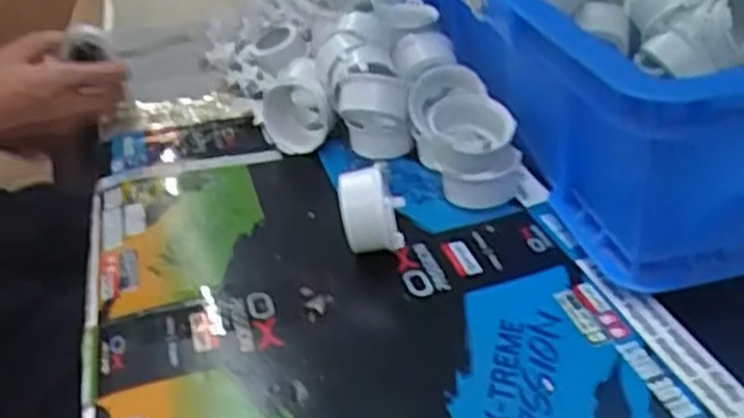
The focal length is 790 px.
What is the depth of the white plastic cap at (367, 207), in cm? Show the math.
Edges: (375, 163), (374, 251)
Physical size ≈ 5.4 cm
Size in pixels = √((375 - 374)² + (251 - 163)²) = 88 px
Distance = focal length × physical size / size in pixels = 790 × 5.4 / 88 = 48.5 cm
